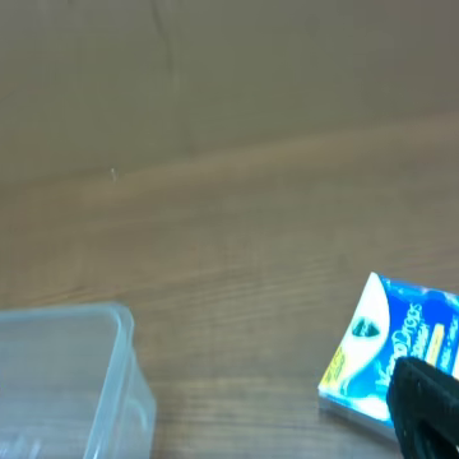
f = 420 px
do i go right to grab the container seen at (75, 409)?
No.

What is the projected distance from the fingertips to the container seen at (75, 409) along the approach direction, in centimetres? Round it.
17 cm.

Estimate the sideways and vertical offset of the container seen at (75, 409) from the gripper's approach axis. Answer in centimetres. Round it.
Left: 9 cm and down: 20 cm.

